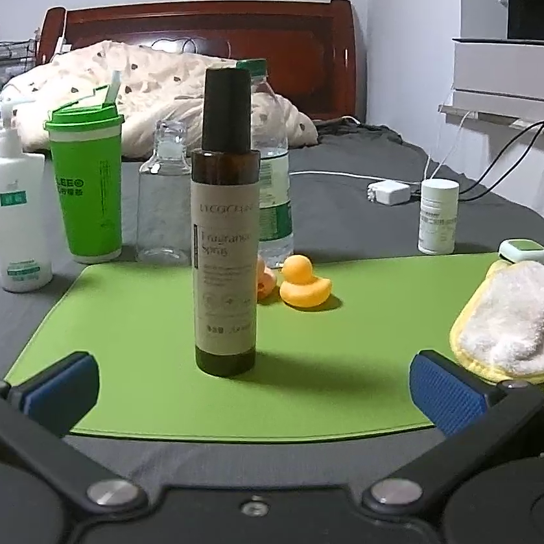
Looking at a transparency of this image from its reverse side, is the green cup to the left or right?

right

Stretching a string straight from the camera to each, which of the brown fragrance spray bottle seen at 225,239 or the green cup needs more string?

the green cup

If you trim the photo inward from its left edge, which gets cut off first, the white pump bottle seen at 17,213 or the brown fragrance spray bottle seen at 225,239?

the white pump bottle

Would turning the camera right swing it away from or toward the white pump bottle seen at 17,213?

away from

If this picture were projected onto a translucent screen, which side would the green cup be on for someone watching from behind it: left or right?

right

